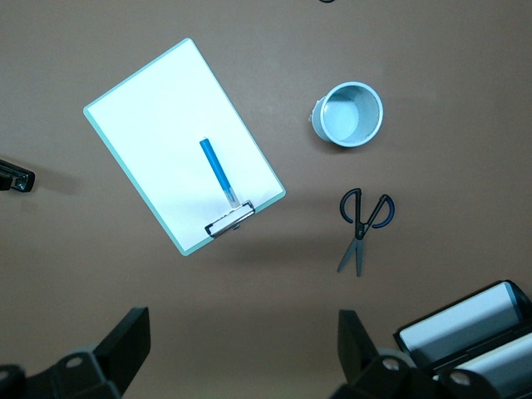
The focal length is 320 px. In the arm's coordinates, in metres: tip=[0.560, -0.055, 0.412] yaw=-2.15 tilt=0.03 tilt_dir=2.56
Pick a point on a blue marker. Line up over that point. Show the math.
Blue marker: pixel (205, 145)
Spot straight below the gripper: (259, 201)
Gap right in the picture ≈ -0.089 m
Gap up in the picture ≈ 0.098 m
Picture right, in the arm's axes = (cos(yaw), sin(yaw)) = (cos(-2.15), sin(-2.15)) = (-0.547, -0.837)
Picture up, in the arm's axes = (-sin(yaw), cos(yaw)) = (0.837, -0.547)
Move = gap right × picture right + gap up × picture up = -0.089 × (-0.547, -0.837) + 0.098 × (0.837, -0.547) = (0.131, 0.021) m
Goal = tip + move = (0.560, -0.055) + (0.131, 0.021) = (0.691, -0.034) m
Length of the move = √(0.131² + 0.021²) = 0.133 m
Lined up before moving (within 0.02 m)? 0.133 ≥ 0.02, so no
